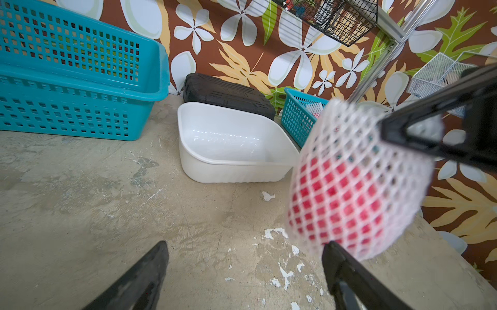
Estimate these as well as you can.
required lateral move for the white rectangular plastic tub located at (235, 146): Left
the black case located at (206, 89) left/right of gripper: Left
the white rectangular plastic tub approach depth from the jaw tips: 31.0 centimetres
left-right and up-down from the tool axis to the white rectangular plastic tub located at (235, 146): 2.7 centimetres to the left, then 8.5 centimetres down
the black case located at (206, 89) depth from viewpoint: 41.3 centimetres
